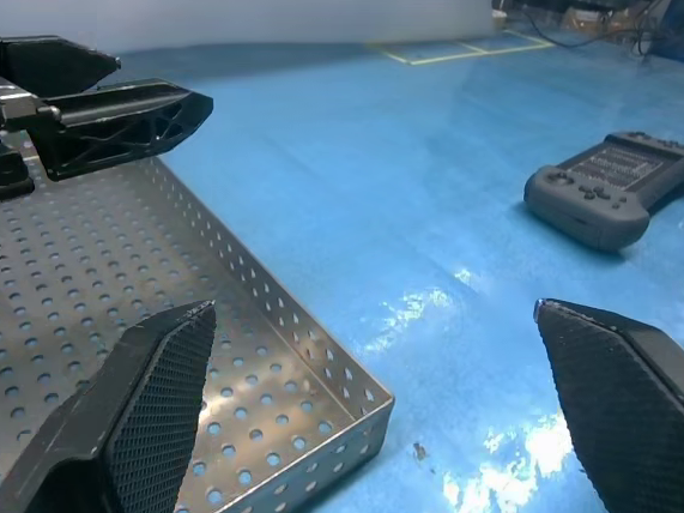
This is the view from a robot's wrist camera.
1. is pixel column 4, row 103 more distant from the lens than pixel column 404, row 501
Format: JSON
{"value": false}
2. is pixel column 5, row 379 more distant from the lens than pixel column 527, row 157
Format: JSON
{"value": false}
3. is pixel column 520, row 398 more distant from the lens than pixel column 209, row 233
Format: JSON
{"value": false}
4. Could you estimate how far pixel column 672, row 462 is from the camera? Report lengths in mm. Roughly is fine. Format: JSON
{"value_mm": 66}
